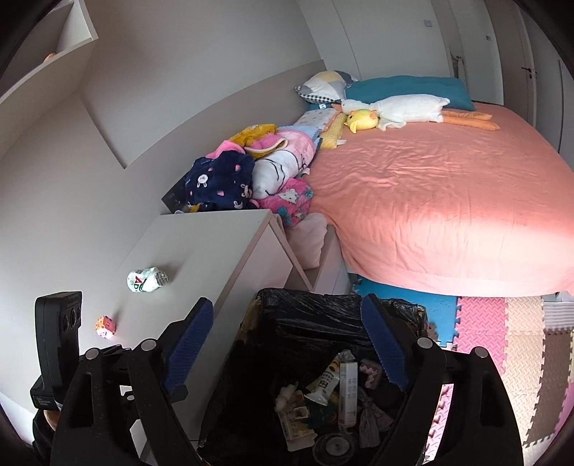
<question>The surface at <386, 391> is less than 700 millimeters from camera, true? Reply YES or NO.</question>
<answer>YES</answer>
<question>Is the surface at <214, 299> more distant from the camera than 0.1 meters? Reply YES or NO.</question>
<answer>YES</answer>
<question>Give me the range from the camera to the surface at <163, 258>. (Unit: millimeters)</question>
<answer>Its depth is about 484 millimeters.</answer>
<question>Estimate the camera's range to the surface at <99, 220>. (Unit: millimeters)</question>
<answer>I'd estimate 495 millimeters.</answer>
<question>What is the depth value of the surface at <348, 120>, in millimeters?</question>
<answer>Around 1236 millimeters.</answer>
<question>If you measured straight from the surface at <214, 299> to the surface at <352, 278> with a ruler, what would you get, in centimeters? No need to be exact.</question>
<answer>roughly 85 centimeters</answer>
